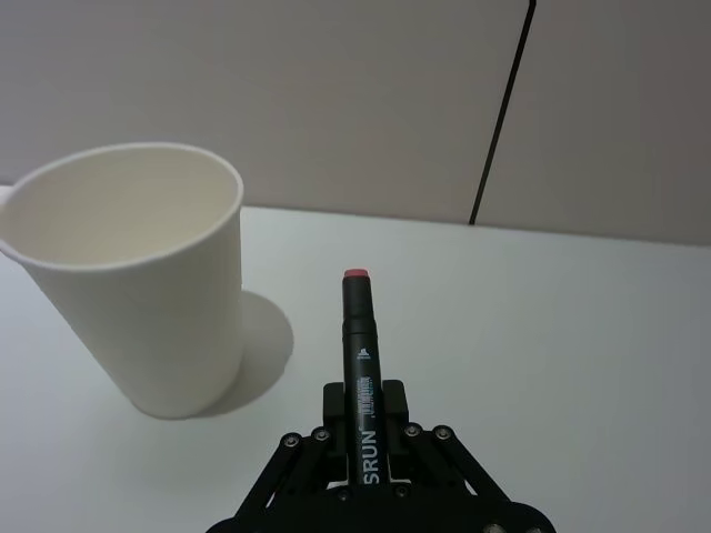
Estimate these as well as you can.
point x=468, y=92 distance from lens - 28 cm
point x=346, y=364 distance from lens - 16 cm
point x=700, y=288 distance from lens - 29 cm
point x=540, y=63 distance from lens - 26 cm
point x=307, y=80 distance from lens - 28 cm
point x=533, y=225 distance from lens - 34 cm
camera depth of point x=474, y=138 - 30 cm
measured distance point x=533, y=225 to point x=700, y=288 - 12 cm
